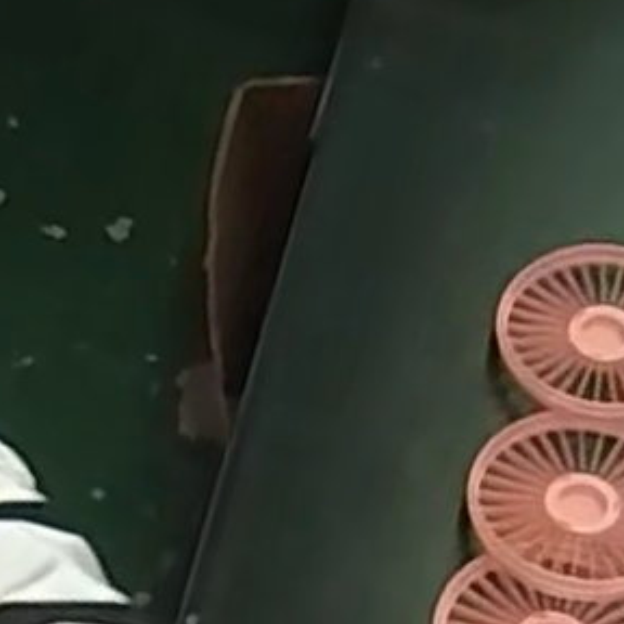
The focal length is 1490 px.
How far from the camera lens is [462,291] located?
0.66m

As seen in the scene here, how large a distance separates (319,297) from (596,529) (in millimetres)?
160

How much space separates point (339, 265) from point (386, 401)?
0.249ft

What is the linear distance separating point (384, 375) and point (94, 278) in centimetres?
95.4

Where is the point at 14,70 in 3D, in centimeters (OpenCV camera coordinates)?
(-33.4, -27.1, 168.2)

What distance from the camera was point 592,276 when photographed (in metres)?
0.65

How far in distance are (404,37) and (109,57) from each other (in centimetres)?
100.3

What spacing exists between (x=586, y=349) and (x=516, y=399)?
0.119 ft

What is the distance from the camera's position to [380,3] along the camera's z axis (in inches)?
30.07

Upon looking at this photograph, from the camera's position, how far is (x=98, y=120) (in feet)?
5.48

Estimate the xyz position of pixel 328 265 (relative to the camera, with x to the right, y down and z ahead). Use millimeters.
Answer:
(7, -21, 665)

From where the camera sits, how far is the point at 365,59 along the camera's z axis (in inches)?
29.01

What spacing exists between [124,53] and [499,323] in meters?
1.16

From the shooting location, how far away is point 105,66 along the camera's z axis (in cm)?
169.9

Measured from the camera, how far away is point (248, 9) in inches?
66.72

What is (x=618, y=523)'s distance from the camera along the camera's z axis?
57.6cm

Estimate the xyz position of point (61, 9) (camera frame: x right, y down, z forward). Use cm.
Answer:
(-28.6, -34.5, 171.2)

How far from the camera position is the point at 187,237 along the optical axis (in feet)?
5.04
